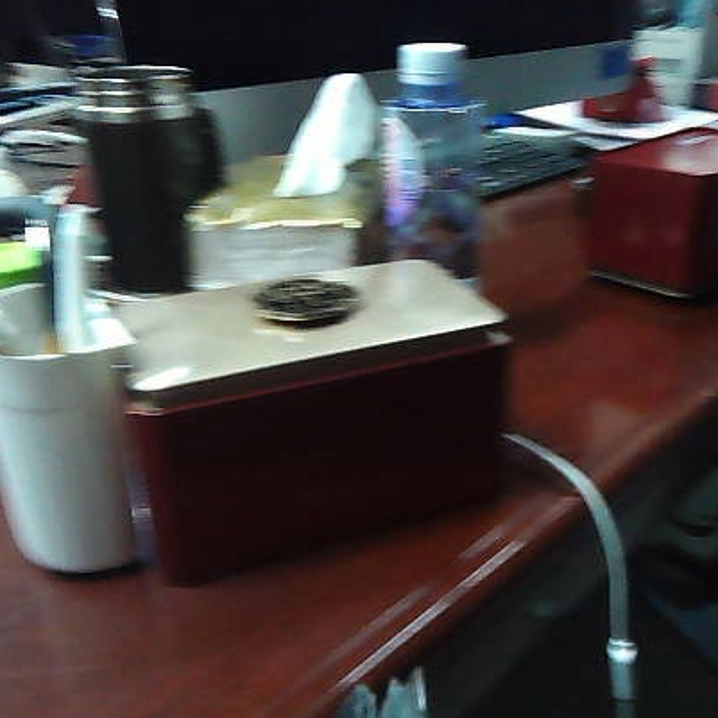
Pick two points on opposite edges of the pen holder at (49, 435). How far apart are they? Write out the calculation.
True span: about 12.5 cm
Edges: (23, 286), (111, 568)
Apparent span = sqrt((111 - 23)^2 + (568 - 286)^2) = 295 px
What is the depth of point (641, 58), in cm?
113.1
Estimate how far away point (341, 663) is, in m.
0.293
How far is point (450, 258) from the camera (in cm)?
48.7
